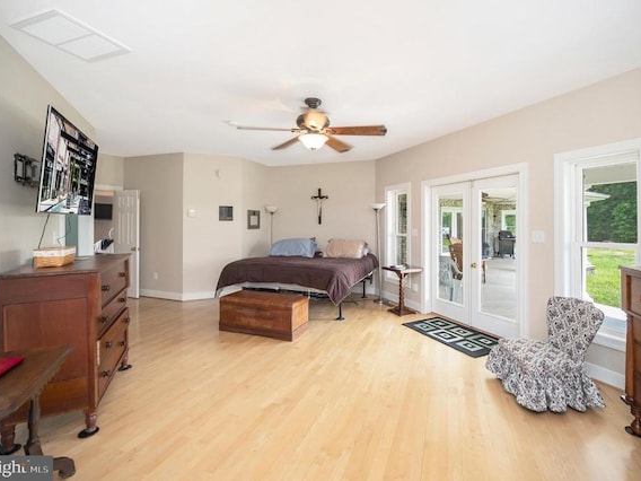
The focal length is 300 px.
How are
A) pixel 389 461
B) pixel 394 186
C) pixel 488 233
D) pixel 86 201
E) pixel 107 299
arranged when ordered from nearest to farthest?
pixel 389 461 → pixel 107 299 → pixel 86 201 → pixel 488 233 → pixel 394 186

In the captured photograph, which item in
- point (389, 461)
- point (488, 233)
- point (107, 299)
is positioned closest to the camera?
point (389, 461)

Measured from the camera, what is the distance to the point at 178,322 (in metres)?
4.28

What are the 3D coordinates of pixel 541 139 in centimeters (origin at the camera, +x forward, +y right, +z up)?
(292, 221, 101)

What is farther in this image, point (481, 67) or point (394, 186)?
point (394, 186)

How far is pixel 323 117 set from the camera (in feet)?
9.55

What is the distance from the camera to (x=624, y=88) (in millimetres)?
2328

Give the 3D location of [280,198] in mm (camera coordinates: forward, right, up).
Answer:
(6458, -828, 891)

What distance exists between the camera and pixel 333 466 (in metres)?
1.69

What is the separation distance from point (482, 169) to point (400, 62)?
1900 millimetres

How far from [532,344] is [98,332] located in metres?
3.24

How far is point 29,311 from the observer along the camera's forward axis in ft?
6.01

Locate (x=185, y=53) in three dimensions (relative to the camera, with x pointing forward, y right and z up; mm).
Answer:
(2252, -969, 1352)

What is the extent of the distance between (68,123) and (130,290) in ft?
13.9

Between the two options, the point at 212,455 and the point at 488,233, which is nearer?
the point at 212,455

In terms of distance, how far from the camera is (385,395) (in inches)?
94.1

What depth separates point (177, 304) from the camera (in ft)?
17.2

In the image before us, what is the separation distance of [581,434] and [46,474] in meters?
2.90

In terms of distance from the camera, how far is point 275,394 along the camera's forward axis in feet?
8.04

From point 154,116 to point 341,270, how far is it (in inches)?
116

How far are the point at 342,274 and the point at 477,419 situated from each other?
7.69 ft

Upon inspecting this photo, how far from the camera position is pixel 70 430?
2074 mm

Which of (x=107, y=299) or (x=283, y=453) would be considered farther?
(x=107, y=299)
